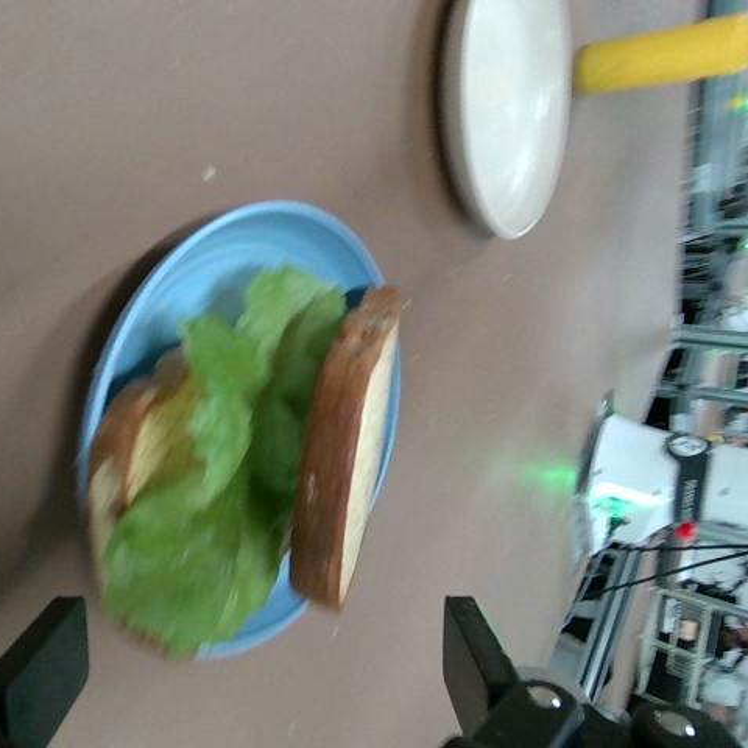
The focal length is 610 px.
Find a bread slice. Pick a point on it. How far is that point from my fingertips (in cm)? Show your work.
Where the fingertips would meet: at (267, 609), depth ≈ 16.4 cm
Bread slice: at (348, 419), depth ≈ 20.1 cm
Forward = object depth - fingertip depth = 20.1 - 16.4 = 3.7 cm
Right of the fingertips ≈ 2.4 cm
Down from the fingertips ≈ -4.9 cm
Total distance = sqrt(forward^2 + right^2 + down^2) = sqrt(3.7^2 + 2.4^2 + (-4.9)^2) = 6.6 cm
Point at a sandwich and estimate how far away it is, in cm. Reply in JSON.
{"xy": [236, 458], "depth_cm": 21.7}
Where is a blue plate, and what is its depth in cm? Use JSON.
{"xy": [204, 273], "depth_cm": 25.6}
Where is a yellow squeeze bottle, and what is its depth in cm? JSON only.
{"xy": [722, 45], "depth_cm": 53.9}
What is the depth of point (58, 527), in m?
0.225
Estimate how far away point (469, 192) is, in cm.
41.3
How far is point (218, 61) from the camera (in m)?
0.255
